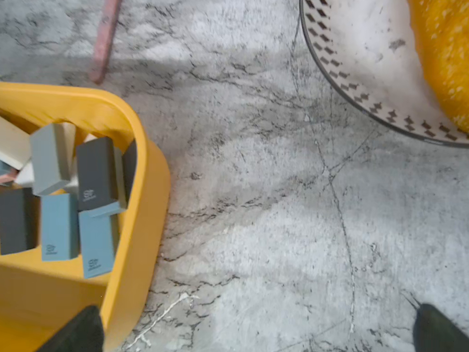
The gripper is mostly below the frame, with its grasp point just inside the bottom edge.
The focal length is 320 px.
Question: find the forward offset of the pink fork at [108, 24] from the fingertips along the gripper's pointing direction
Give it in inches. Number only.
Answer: 9.9

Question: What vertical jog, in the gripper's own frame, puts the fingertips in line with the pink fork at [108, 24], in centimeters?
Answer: up: 4.7

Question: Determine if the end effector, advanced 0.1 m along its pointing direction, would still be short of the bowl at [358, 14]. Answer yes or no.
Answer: yes

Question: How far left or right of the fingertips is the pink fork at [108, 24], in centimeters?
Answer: left: 14.4

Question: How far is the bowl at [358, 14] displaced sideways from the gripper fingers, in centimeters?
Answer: right: 7.6

